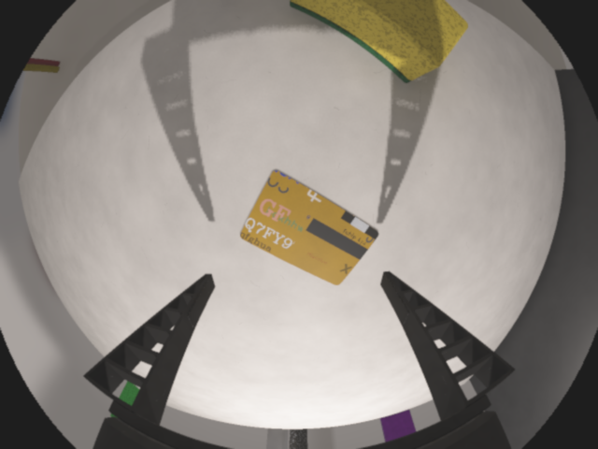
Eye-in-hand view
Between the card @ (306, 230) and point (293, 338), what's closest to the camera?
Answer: the card @ (306, 230)
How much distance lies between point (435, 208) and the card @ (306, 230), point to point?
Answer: 103 mm
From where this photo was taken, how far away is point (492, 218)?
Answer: 129 mm
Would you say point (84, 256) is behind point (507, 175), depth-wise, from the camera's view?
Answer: yep
